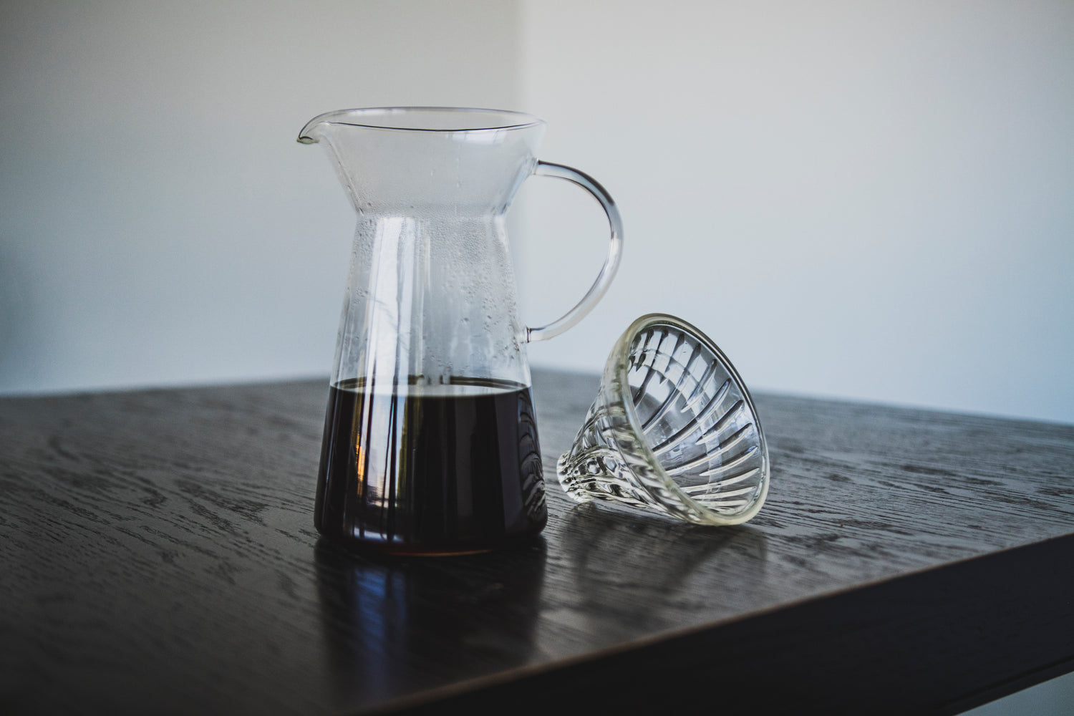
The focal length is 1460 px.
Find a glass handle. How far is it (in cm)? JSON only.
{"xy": [608, 262], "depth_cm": 65.1}
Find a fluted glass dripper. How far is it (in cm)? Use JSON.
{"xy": [670, 429], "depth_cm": 71.1}
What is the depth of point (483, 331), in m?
0.623
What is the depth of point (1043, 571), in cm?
65.1
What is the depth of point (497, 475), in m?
0.619
